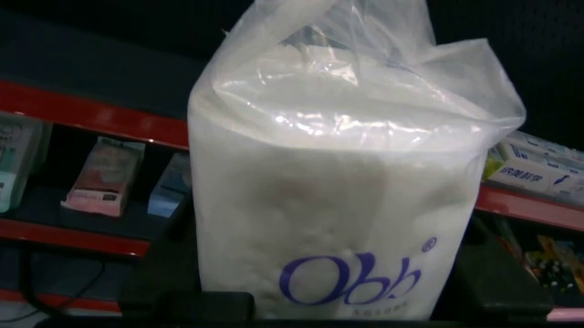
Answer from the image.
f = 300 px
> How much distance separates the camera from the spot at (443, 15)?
~56.9 centimetres
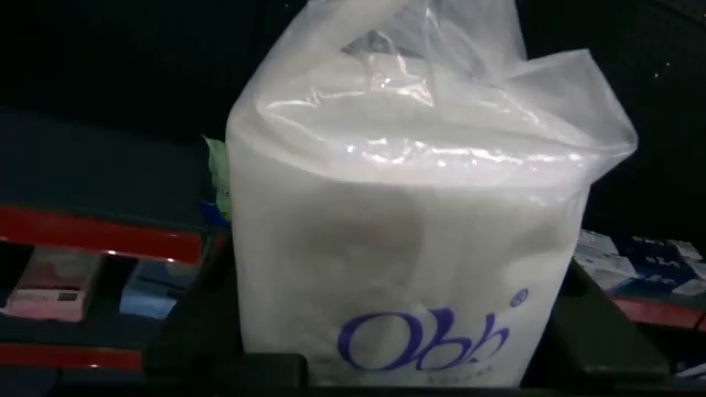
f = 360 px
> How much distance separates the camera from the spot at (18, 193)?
~36.6 centimetres
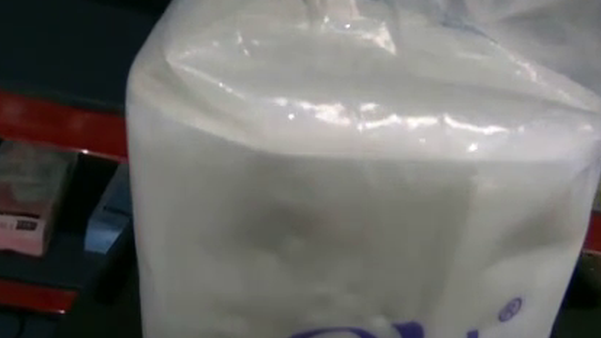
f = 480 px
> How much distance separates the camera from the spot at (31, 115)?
~36.9 centimetres
